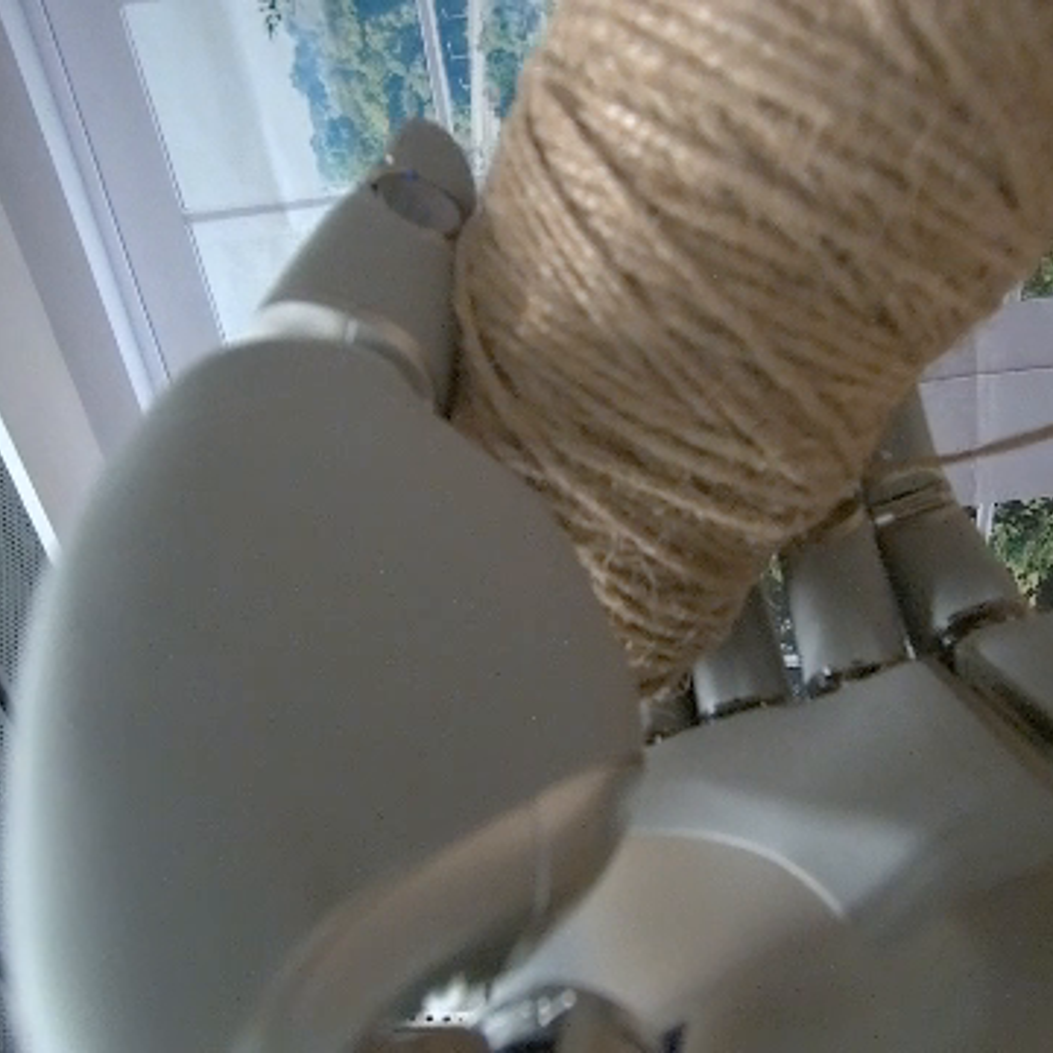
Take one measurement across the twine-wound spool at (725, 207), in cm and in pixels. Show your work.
Physical span ≈ 5.6 cm
Opposite edges: (535, 51), (922, 368)
Apparent span = sqrt((922 - 535)^2 + (368 - 51)^2) = 500 px
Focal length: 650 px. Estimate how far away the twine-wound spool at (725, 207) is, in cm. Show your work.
Depth = focal length * physical span / apparent span = 650 * 5.6 / 500 = 7.3 cm
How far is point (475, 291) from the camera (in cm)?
8.2
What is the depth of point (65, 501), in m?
0.549
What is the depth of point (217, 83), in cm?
44.1
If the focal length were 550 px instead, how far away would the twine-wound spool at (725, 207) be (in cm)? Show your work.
Depth = focal length * physical span / apparent span = 550 * 5.6 / 500 = 6.2 cm
